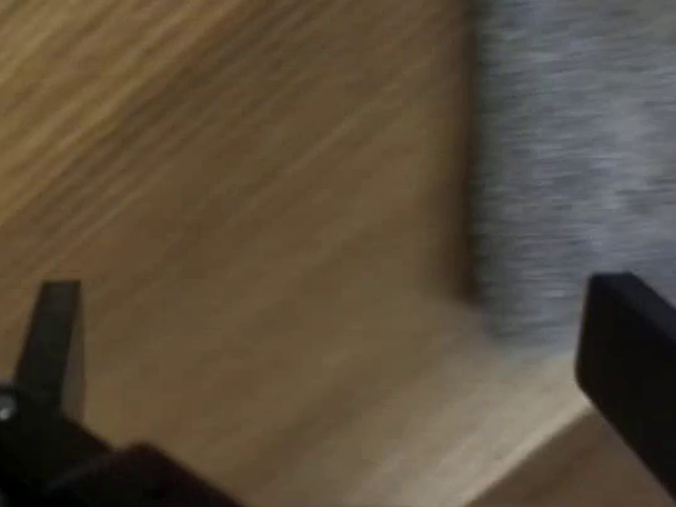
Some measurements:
**Question:** Give me the range from the camera to point 348,128.
**Answer:** 0.272 meters

**Question:** what depth is point 654,379 at
**Answer:** 0.144 meters

**Question:** I want to know how far point 266,69 is from the camera.
**Answer:** 0.260 meters

**Question:** What's the range from the camera to point 327,158?
**Answer:** 0.273 meters

